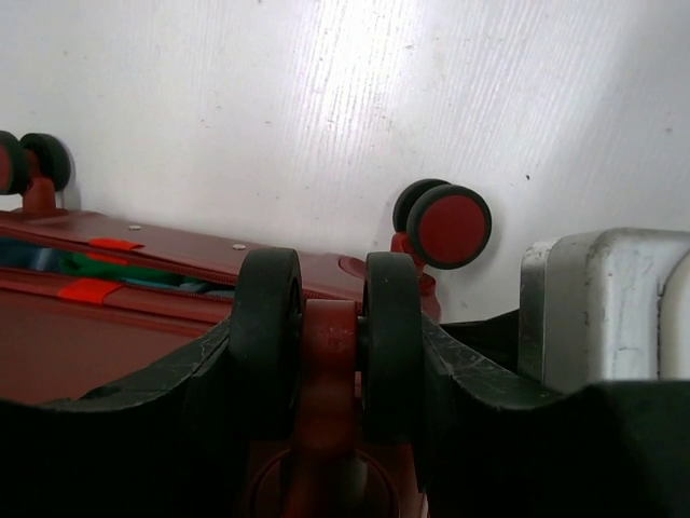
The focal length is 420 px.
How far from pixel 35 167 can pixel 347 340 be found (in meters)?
0.379

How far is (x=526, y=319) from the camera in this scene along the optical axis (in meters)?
0.102

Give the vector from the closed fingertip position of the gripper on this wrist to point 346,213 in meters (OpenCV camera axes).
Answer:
(0.005, -0.058, 0.188)

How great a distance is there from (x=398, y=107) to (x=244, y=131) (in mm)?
126

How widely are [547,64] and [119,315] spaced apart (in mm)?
315

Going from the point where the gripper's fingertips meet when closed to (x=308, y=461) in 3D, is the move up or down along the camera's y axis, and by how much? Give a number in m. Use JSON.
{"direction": "down", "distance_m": 0.037}

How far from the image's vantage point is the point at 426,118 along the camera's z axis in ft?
0.997

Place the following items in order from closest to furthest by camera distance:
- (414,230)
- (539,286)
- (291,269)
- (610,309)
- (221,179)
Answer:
1. (610,309)
2. (539,286)
3. (291,269)
4. (414,230)
5. (221,179)

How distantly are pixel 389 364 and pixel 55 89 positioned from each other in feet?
1.406

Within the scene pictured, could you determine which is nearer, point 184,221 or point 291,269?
point 291,269

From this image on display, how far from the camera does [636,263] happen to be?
71 millimetres

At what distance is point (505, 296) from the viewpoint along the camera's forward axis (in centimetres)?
32.2

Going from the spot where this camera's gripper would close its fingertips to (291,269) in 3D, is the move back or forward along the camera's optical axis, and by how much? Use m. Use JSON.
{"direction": "back", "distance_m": 0.031}

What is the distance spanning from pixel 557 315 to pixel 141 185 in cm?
38.1

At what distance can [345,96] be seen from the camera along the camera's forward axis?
12.37 inches

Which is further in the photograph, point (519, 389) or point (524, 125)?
point (524, 125)

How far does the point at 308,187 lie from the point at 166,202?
0.137 metres

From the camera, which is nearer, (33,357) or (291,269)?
(291,269)

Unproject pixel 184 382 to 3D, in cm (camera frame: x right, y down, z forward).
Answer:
(-3.1, 2.2, 8.0)

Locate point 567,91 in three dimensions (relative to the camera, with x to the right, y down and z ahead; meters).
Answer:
(0.146, -0.115, 0.278)

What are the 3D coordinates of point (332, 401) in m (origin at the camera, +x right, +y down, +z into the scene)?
(-0.004, 0.037, 0.113)

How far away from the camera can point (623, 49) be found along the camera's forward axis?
26.4cm

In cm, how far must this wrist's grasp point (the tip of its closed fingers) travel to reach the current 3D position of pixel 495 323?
8.5

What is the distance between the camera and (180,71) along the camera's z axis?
1.122 feet

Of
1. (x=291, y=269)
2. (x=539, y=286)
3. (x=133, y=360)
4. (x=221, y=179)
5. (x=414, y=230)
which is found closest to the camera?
(x=539, y=286)

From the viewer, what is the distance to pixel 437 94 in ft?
0.978

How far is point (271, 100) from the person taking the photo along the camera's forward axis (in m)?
0.329
